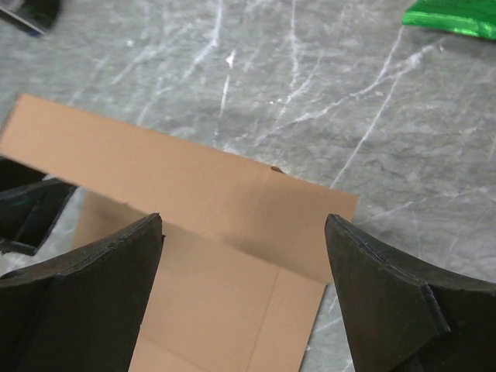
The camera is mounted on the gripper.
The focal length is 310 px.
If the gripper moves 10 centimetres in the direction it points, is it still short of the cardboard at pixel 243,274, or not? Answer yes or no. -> no
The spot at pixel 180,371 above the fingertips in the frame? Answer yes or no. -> no
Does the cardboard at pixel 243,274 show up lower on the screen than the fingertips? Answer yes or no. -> yes
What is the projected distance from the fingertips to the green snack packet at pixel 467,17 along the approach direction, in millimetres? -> 234 millimetres
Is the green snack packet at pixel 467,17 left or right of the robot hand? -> right
